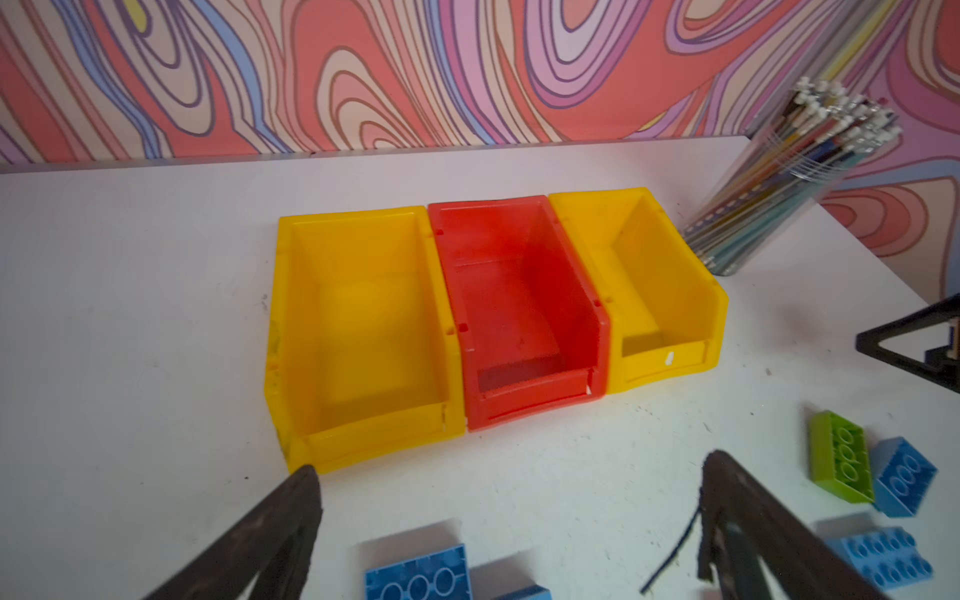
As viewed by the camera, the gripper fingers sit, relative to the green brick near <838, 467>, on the left.
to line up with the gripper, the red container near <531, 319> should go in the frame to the left.
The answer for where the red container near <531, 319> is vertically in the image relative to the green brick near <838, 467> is up.
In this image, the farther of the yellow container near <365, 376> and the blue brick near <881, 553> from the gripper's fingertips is the blue brick.
